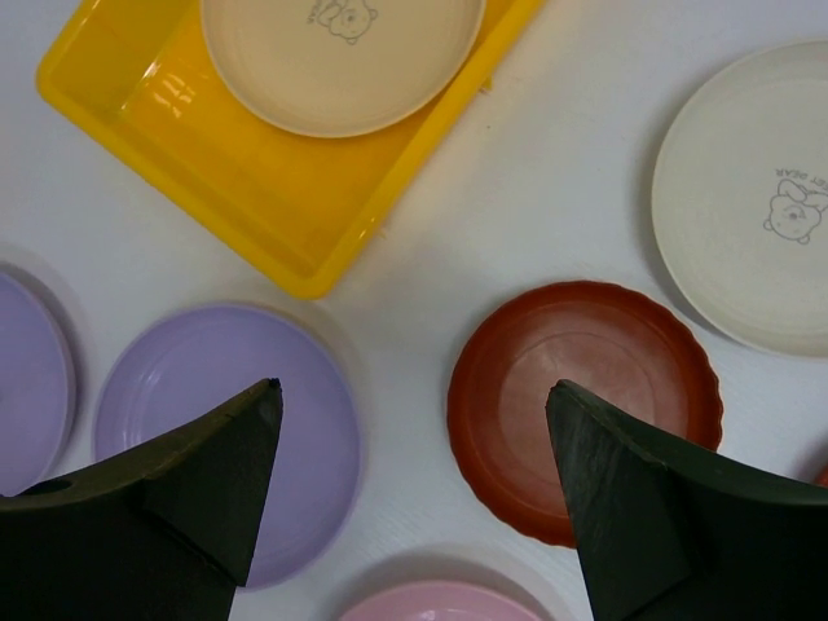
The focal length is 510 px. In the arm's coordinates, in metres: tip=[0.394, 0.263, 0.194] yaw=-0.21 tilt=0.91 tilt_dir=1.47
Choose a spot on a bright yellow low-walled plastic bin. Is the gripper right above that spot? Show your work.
Bright yellow low-walled plastic bin: pixel (298, 203)
Going straight down, the gripper lands at: (454, 363)
Offset right in the picture ≈ -0.114 m
Offset up in the picture ≈ 0.115 m
Picture right, in the arm's axes = (cos(yaw), sin(yaw)) = (cos(-0.21), sin(-0.21)) = (0.978, -0.208)
Picture up, in the arm's axes = (-sin(yaw), cos(yaw)) = (0.208, 0.978)
Move = offset right · picture right + offset up · picture up = -0.114 · (0.978, -0.208) + 0.115 · (0.208, 0.978) = (-0.088, 0.136) m
Goal = tip + move = (0.394, 0.263) + (-0.088, 0.136) = (0.306, 0.399) m
Length of the move = √((-0.088)² + 0.136²) = 0.162 m
Lined up (within 0.02 m)? 0.162 ≥ 0.02, so no
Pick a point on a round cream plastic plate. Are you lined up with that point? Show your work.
Round cream plastic plate: pixel (740, 190)
Going straight down, the gripper lands at: (454, 363)
Offset right in the picture ≈ 0.189 m
Offset up in the picture ≈ 0.113 m
Picture right, in the arm's axes = (cos(yaw), sin(yaw)) = (cos(-0.21), sin(-0.21)) = (0.978, -0.208)
Picture up, in the arm's axes = (-sin(yaw), cos(yaw)) = (0.208, 0.978)
Move = offset right · picture right + offset up · picture up = 0.189 · (0.978, -0.208) + 0.113 · (0.208, 0.978) = (0.208, 0.071) m
Goal = tip + move = (0.394, 0.263) + (0.208, 0.071) = (0.602, 0.334) m
Length of the move = √(0.208² + 0.071²) = 0.220 m
Lined up (within 0.02 m)? 0.220 ≥ 0.02, so no
